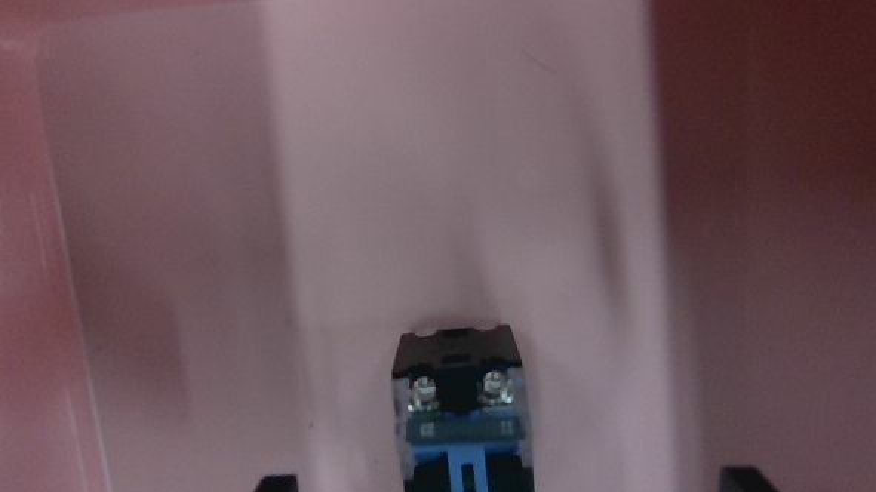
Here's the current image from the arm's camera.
To point my fingers straight at the button located at [458, 452], up or down in my image?
1. down 2. up
2

which way to nudge the arm for the button located at [458, 452], left or right
1. right 2. left
2

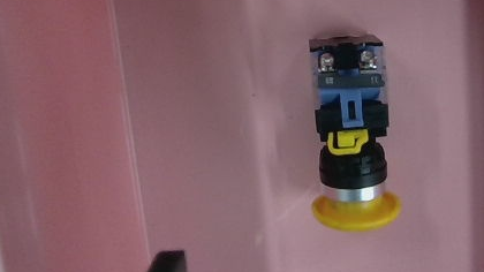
To point my fingers straight at the pink tray located at [52, 78], up or down in my image?
1. up 2. down
1

which way to nudge the arm for the pink tray located at [52, 78], left or right
1. left 2. right
1

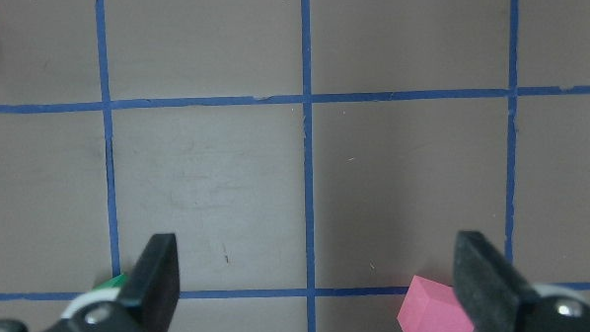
To point my fingers straight at the pink cube located at [437, 318], up or down in my image?
1. up 2. down
2

which way to nudge the arm for the pink cube located at [437, 318], left or right
1. right 2. left
1

